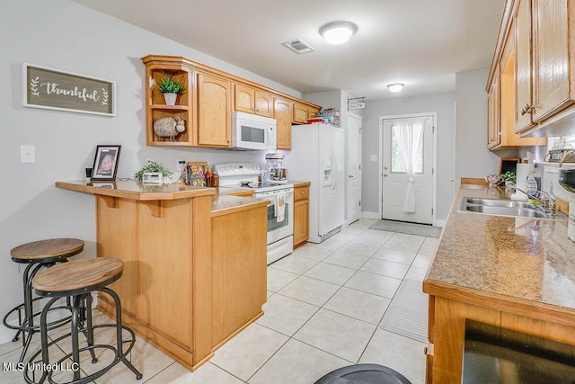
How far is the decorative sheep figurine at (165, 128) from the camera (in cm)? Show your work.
Edges: (153, 128), (176, 128)
Real size ≈ 22.3 cm
Size in pixels = 176 - 153 = 23 px
Focal length ≈ 290 px
Distance from the camera = focal length * real size / size in pixels = 290 * 22.3 / 23 = 281.2 cm
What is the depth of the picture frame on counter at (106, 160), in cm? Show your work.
Edges: (108, 144), (103, 180)
Real size ≈ 29.6 cm
Size in pixels = sqrt((108 - 103)^2 + (180 - 144)^2) = 36 px
Distance from the camera = focal length * real size / size in pixels = 290 * 29.6 / 36 = 238.4 cm
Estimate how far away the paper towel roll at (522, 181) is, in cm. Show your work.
Edges: (526, 163), (520, 200)
Real size ≈ 32.9 cm
Size in pixels = sqrt((526 - 520)^2 + (200 - 163)^2) = 37 px
Distance from the camera = focal length * real size / size in pixels = 290 * 32.9 / 37 = 257.9 cm
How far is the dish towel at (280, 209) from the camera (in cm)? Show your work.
Edges: (280, 192), (280, 222)
Real size ≈ 37.1 cm
Size in pixels = 222 - 192 = 30 px
Distance from the camera = focal length * real size / size in pixels = 290 * 37.1 / 30 = 358.6 cm
